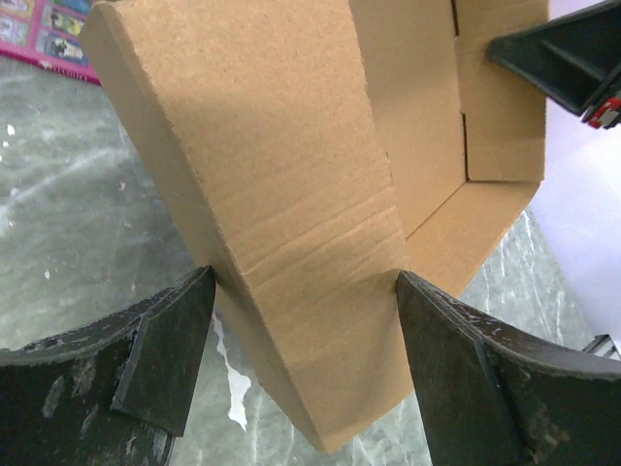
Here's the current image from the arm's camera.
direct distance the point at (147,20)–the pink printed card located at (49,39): 0.252 metres
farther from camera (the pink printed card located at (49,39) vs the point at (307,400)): the pink printed card located at (49,39)
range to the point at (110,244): 0.244 metres
